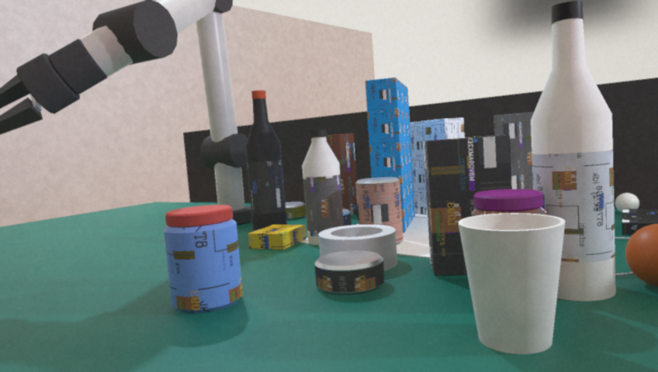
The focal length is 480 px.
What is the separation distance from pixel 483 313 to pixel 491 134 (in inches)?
38.30

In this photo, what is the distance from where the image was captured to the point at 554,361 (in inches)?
14.19

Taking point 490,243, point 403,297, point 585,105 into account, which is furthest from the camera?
point 403,297

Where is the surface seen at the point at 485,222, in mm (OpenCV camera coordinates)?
(142, 33, 432)

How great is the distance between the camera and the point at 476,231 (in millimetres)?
374

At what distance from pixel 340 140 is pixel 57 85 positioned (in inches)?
25.10

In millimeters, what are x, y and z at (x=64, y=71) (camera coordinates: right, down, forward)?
(-377, -163, 677)

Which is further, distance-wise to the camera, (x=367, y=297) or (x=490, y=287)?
(x=367, y=297)

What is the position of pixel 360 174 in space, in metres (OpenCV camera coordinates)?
(0.101, -0.036, 1.529)

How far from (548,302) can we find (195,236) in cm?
34.9

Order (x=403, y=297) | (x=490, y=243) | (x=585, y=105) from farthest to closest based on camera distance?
(x=403, y=297), (x=585, y=105), (x=490, y=243)

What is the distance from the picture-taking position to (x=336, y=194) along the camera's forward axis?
0.83 m

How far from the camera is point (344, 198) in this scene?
117.2 cm

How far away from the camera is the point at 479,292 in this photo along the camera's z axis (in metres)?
0.39

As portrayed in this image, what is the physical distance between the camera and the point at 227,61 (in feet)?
3.72

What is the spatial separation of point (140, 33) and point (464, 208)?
0.51 metres

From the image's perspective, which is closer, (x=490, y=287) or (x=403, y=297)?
(x=490, y=287)

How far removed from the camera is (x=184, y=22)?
862 mm

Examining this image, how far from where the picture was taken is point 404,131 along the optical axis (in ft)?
3.14

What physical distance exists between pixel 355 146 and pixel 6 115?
102.0 centimetres

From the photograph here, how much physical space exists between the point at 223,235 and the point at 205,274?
47 millimetres

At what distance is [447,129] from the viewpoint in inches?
39.23
